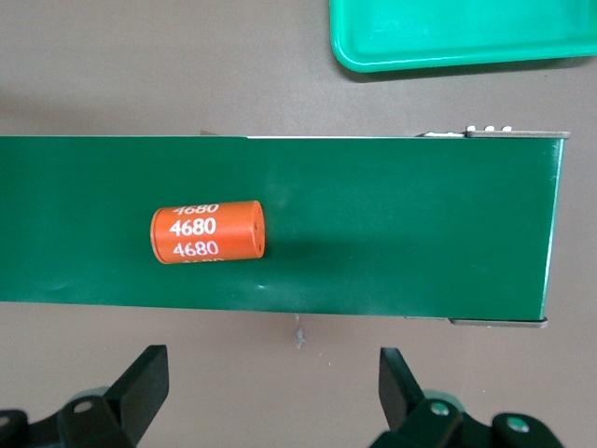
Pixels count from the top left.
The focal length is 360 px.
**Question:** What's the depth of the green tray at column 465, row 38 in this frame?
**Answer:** ~33.4 centimeters.

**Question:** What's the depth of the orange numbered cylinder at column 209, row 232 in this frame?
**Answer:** ~26.5 centimeters.

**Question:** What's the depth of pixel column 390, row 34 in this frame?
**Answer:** ~33.8 centimeters.

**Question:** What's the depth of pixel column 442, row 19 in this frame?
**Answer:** ~33.3 centimeters.

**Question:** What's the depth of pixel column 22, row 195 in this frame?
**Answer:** ~31.1 centimeters.

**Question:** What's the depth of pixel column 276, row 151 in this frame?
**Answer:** ~29.4 centimeters.

